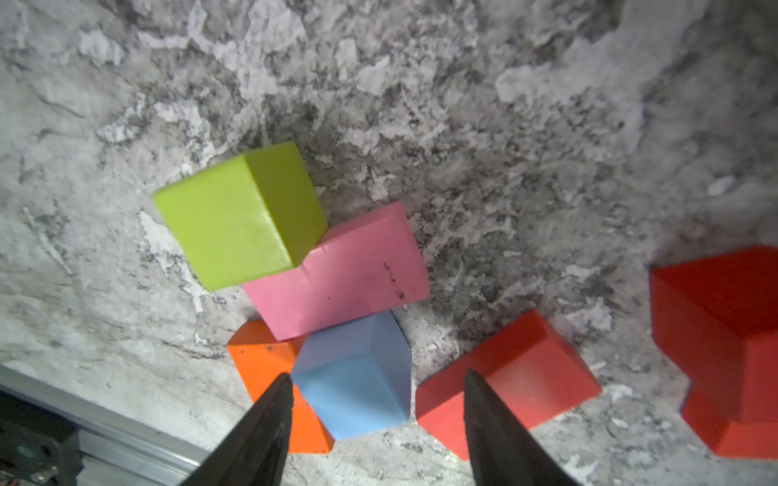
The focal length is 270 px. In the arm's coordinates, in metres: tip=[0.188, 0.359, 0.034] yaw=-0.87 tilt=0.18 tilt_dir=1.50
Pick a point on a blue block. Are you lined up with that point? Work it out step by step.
Blue block: pixel (352, 365)
Where the gripper would land: (380, 390)
Gap right in the picture ≈ -0.008 m
Gap up in the picture ≈ 0.015 m
Picture right, in the arm's axes = (cos(yaw), sin(yaw)) = (cos(-0.87), sin(-0.87)) = (0.645, -0.764)
Picture up, in the arm's axes = (-sin(yaw), cos(yaw)) = (0.764, 0.645)
Move = gap right × picture right + gap up × picture up = -0.008 × (0.645, -0.764) + 0.015 × (0.764, 0.645) = (0.006, 0.016) m
New position = tip + move = (0.188, 0.359) + (0.006, 0.016) = (0.194, 0.375) m
Length of the move = √(0.006² + 0.016²) = 0.017 m
Lined up (within 0.02 m)? 0.017 < 0.02, so yes
